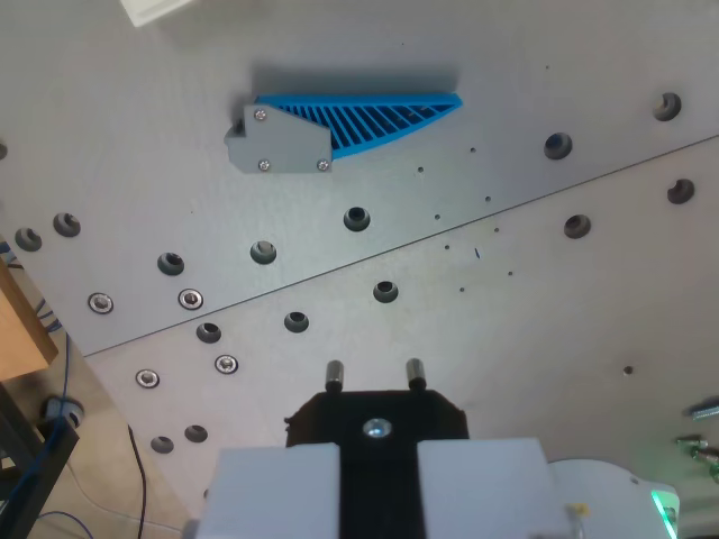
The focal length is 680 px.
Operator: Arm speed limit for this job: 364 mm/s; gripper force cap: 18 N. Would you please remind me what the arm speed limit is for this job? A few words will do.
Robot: It is 364 mm/s.
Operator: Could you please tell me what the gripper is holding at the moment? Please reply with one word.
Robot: Nothing
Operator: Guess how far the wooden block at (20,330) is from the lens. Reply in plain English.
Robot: 50.6 cm or so.
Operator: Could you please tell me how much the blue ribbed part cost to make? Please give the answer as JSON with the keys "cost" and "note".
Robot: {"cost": null, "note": "The cost can't be told from the photo."}
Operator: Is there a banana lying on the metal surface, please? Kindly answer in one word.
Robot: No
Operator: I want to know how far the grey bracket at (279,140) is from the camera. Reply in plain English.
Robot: Roughly 40.4 cm.
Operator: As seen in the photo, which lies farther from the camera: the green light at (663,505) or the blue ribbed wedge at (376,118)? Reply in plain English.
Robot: The green light is deeper.
